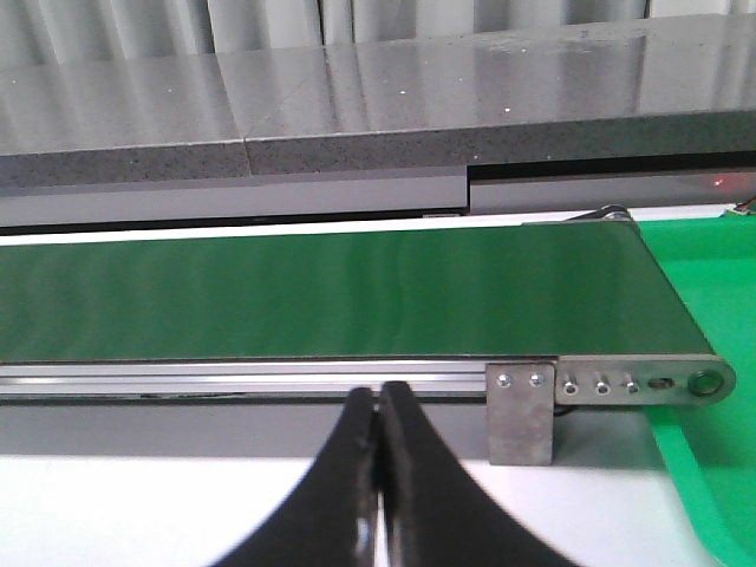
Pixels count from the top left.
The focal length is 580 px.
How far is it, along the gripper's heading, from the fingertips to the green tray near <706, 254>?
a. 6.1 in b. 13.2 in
b
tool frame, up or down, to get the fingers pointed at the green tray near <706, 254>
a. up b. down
b
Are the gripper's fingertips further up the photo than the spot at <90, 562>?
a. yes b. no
a
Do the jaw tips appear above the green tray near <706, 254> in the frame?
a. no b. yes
a
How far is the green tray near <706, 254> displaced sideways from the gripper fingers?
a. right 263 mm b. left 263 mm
a
